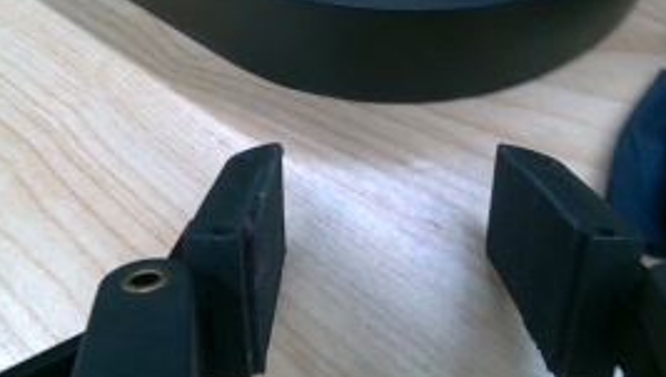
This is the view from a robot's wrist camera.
Measured from the camera, the closer of the spot at pixel (649, 143) and the spot at pixel (148, 88) is the spot at pixel (649, 143).
Measured from the camera, the spot at pixel (195, 238) is 6.8 cm away.
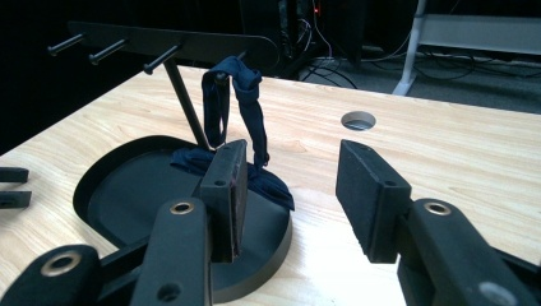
Measured from the camera, the closer of the spot at pixel (475, 167) and the spot at pixel (522, 75) is the spot at pixel (475, 167).
Measured from the camera, the spot at pixel (244, 126) is 44.4 cm away.
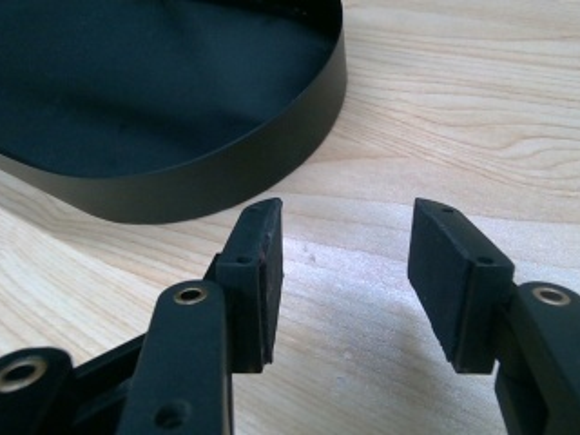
Measured from the camera, the closer of the spot at pixel (167, 140) and the spot at pixel (439, 396) is the spot at pixel (439, 396).
Measured from the camera, the spot at pixel (287, 122) is 13.7 cm away.
